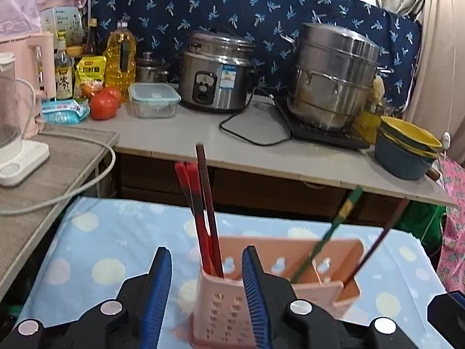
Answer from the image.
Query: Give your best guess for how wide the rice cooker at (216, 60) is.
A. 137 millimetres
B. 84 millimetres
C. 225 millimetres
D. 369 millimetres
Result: C
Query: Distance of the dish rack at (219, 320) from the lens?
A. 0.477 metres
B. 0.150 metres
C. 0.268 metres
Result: C
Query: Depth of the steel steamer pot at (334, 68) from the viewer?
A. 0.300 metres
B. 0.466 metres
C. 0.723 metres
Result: C
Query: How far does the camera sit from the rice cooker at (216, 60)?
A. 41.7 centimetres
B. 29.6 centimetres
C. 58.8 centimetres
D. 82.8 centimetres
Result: D
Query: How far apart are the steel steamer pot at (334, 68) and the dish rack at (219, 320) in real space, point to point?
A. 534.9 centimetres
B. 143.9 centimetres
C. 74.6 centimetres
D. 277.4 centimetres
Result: C
